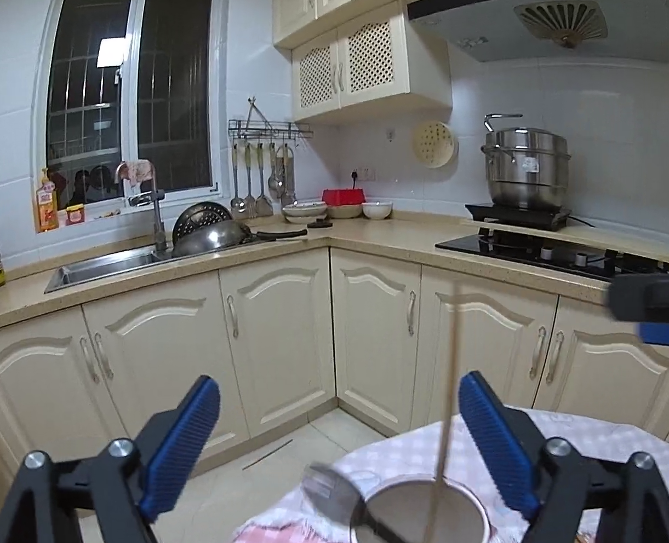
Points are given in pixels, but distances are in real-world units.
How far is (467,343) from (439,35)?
3.410 feet

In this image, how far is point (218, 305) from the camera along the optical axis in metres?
0.993

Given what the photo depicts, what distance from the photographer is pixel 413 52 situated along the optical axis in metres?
1.086

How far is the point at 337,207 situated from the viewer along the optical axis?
1690 millimetres

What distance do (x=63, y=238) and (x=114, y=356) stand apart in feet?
2.285

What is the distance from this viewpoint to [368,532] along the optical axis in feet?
0.505

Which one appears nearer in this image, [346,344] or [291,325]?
[291,325]

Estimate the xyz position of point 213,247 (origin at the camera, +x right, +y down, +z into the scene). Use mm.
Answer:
(-407, -83, 1084)

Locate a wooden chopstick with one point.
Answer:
[447, 413]

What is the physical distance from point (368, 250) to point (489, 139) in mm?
531

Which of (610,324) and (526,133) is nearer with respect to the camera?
(610,324)

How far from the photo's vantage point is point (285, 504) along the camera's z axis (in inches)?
10.43

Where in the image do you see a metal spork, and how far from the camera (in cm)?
[335,489], 15.5 cm

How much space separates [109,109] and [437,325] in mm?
1608

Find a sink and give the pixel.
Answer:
(104, 266)

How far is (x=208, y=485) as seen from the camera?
983mm

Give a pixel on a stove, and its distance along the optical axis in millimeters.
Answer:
(553, 252), 738 millimeters

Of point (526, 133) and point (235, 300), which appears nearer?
point (526, 133)

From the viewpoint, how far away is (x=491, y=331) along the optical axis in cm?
80.5

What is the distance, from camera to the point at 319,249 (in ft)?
3.989

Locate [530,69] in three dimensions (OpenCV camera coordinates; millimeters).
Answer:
(767, -812, 993)

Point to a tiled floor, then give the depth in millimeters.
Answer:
[280,447], 1210 millimeters
